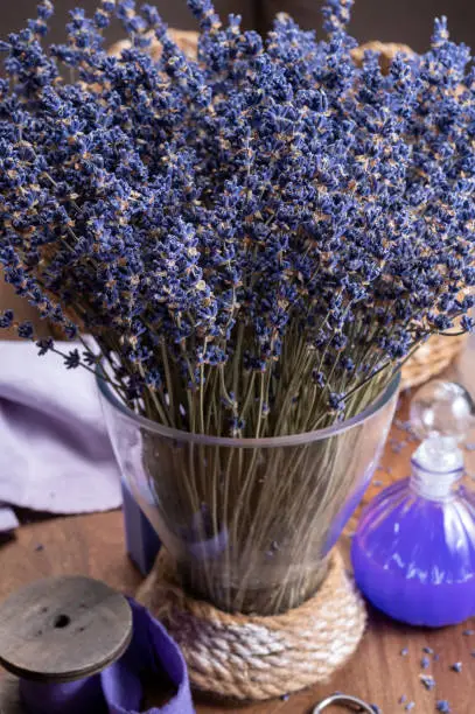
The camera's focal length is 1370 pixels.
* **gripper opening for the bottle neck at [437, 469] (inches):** 1
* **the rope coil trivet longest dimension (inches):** 4
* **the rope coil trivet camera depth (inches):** 25
